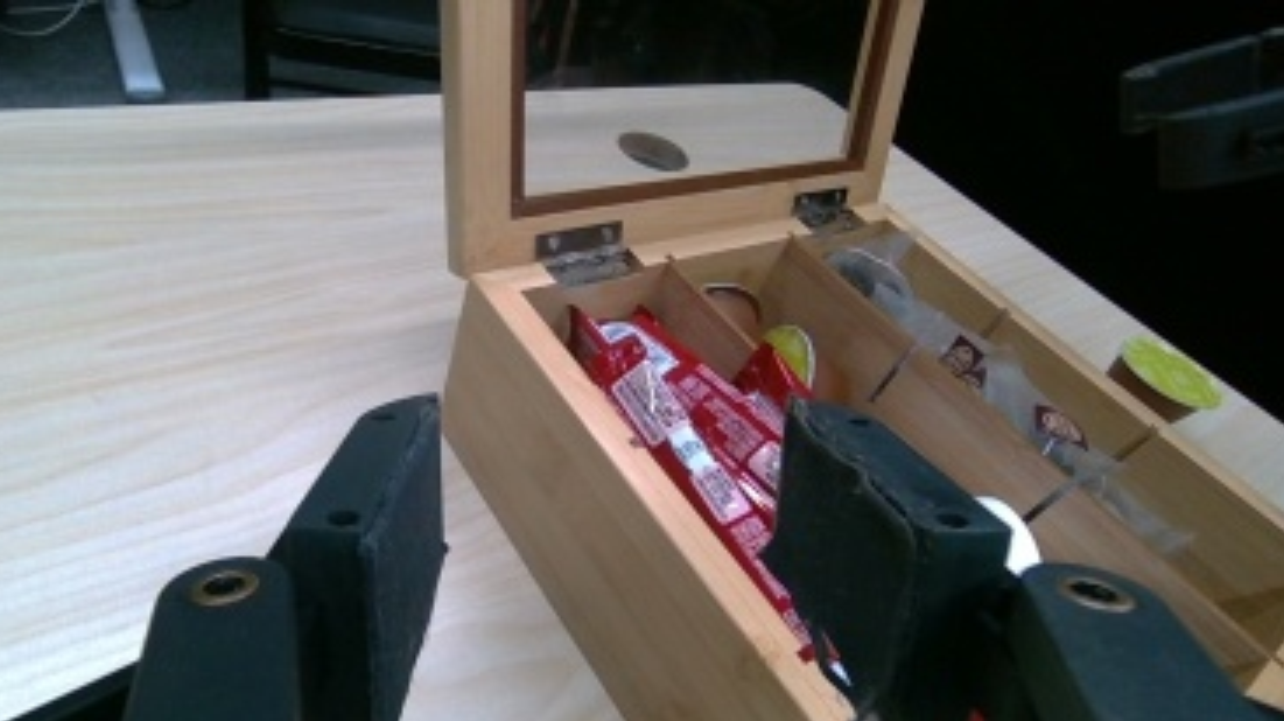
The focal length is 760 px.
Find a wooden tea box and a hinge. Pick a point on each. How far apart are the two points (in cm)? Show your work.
Wooden tea box: pixel (638, 194), depth ≈ 27.8 cm
Hinge: pixel (582, 253), depth ≈ 27.0 cm
Gap in the image plane ≈ 3.2 cm
Depth gap = 27.8 - 27.0 = 0.8 cm
Straight-line distance = √(gap in the image plane² + depth gap²) = √(3.2² + 0.8²) = 3.3 cm
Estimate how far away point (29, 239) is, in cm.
31.2
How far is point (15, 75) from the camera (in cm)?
146.6
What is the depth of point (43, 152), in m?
0.35
